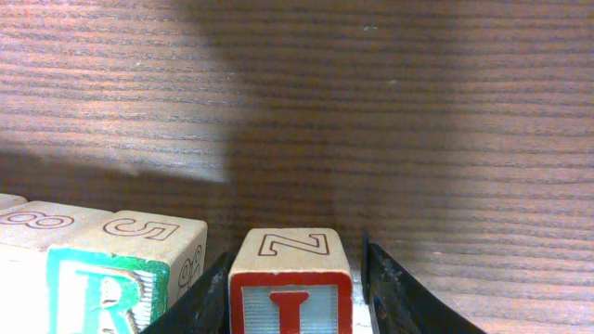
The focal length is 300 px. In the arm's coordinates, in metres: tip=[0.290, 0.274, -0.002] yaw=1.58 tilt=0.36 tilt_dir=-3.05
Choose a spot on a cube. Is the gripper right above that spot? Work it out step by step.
Cube: at (290, 275)
Spot straight below the gripper: (293, 276)
Gap right in the picture ≈ 0.000 m
Gap up in the picture ≈ 0.010 m
Picture right, in the arm's axes = (cos(yaw), sin(yaw)) = (cos(1.58), sin(1.58)) = (-0.009, 1.000)
Picture up, in the arm's axes = (-sin(yaw), cos(yaw)) = (-1.000, -0.009)
Move = gap right × picture right + gap up × picture up = 0.000 × (-0.009, 1.000) + 0.010 × (-1.000, -0.009) = (-0.010, 0.000) m
New position = tip + move = (0.290, 0.274) + (-0.010, 0.000) = (0.280, 0.274) m
Length of the move = √((-0.010)² + 0.000²) = 0.010 m
Lined up (within 0.02 m)? 0.010 < 0.02, so yes
